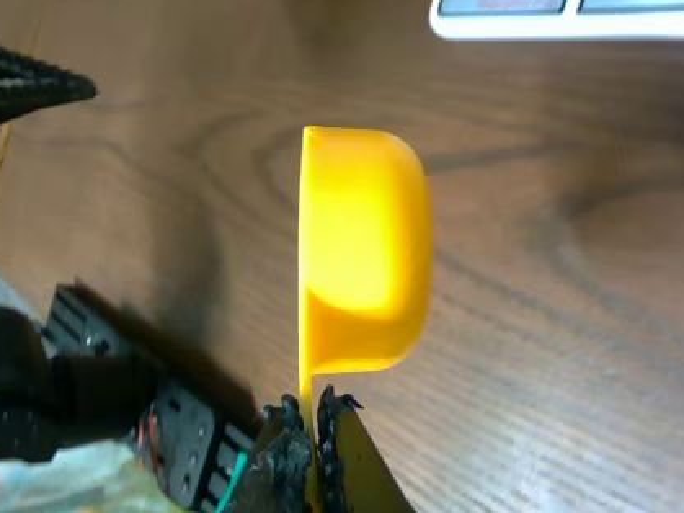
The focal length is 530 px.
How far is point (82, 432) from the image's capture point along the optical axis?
0.333 meters

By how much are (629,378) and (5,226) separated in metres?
0.770

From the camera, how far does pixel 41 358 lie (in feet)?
1.033

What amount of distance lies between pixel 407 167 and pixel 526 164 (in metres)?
0.161

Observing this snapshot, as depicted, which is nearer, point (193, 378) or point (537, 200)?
point (537, 200)

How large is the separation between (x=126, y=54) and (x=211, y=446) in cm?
42.9

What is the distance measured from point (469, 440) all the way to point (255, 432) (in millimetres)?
138

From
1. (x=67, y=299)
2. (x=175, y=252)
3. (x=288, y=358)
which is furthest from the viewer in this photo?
(x=67, y=299)

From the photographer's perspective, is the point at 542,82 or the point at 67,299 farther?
the point at 67,299

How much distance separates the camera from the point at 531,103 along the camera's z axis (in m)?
0.263

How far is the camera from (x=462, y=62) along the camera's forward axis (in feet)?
0.952

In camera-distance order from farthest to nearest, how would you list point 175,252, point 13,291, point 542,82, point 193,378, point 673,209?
point 13,291
point 175,252
point 193,378
point 542,82
point 673,209

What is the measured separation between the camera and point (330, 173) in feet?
0.368

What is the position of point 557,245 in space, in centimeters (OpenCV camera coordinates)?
(9.5, -0.5, 24.5)

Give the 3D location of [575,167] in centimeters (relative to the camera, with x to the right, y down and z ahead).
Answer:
(10.4, -4.0, 24.6)

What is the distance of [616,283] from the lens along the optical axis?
22.8 cm

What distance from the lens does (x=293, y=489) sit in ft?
0.230

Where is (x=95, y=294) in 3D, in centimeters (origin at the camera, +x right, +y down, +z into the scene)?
(-24.5, 3.8, 50.7)

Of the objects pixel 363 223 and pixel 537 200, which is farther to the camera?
pixel 537 200

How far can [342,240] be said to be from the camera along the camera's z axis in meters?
0.109

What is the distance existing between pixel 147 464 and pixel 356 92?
0.286 meters

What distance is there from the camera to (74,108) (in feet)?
2.019

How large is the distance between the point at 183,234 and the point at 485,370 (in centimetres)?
27.1
